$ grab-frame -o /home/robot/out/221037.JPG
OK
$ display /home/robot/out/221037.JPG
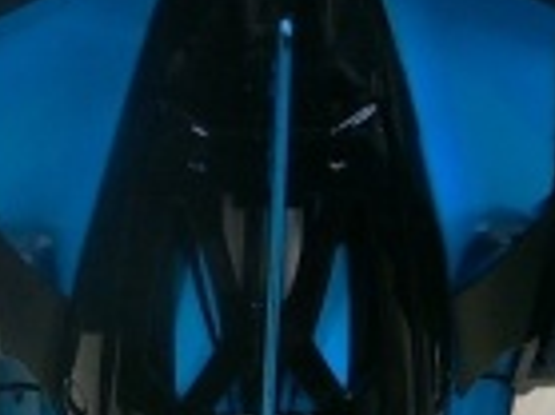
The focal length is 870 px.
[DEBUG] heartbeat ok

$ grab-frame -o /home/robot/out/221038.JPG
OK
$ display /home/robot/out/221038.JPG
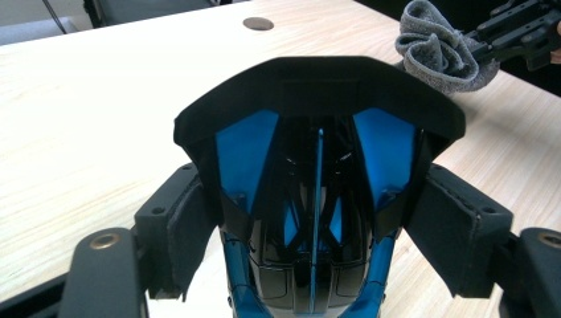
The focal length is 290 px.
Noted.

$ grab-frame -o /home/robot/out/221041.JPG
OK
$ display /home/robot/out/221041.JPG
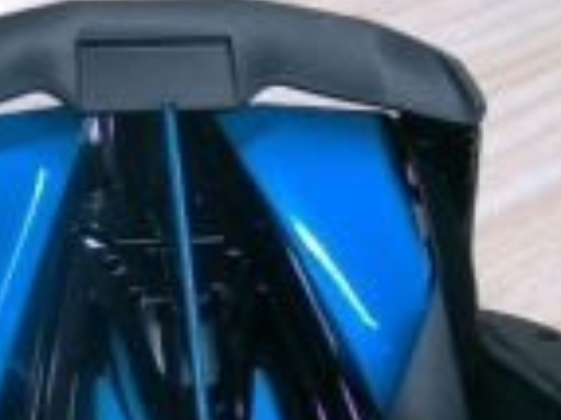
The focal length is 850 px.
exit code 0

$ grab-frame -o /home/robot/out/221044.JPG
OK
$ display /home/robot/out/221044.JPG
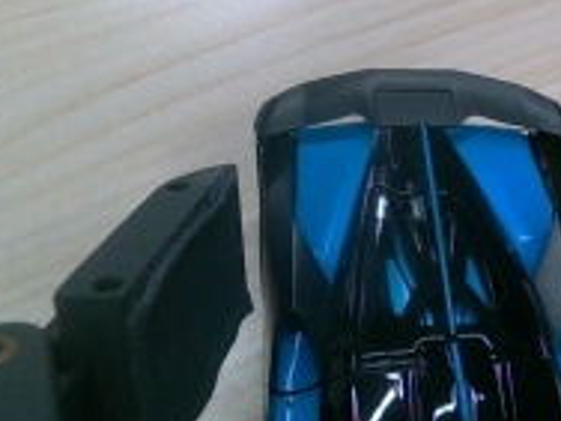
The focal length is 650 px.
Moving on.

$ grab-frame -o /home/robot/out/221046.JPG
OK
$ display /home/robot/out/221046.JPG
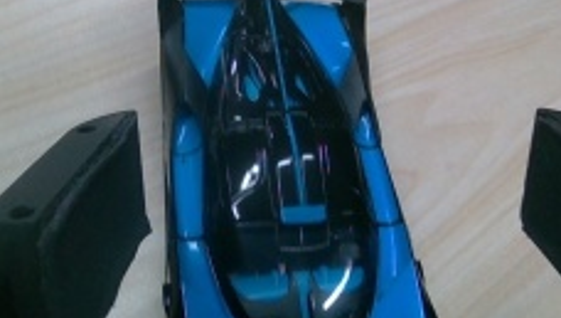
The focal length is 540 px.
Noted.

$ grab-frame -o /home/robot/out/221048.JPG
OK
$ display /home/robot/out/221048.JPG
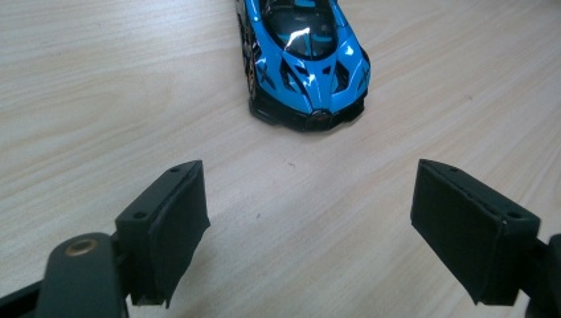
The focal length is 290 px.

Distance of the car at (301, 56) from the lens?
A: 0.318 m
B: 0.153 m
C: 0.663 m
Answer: B: 0.153 m
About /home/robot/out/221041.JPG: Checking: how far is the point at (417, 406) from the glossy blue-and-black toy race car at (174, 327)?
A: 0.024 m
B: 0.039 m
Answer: A: 0.024 m
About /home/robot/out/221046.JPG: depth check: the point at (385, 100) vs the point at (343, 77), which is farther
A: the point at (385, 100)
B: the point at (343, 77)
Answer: A: the point at (385, 100)
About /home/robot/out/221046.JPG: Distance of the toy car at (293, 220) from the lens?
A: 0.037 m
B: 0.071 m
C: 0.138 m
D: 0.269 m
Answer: C: 0.138 m
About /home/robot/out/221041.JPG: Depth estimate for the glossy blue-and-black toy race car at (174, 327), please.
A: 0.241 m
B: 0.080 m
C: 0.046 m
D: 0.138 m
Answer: B: 0.080 m
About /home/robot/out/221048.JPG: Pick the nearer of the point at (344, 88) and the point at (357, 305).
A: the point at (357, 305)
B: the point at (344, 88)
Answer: A: the point at (357, 305)
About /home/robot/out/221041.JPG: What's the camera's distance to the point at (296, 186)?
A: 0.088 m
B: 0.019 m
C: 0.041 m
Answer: A: 0.088 m
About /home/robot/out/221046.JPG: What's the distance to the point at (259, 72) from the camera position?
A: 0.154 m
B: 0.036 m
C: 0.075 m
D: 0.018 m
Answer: A: 0.154 m
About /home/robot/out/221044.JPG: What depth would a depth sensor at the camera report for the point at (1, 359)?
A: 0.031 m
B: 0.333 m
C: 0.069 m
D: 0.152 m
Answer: C: 0.069 m
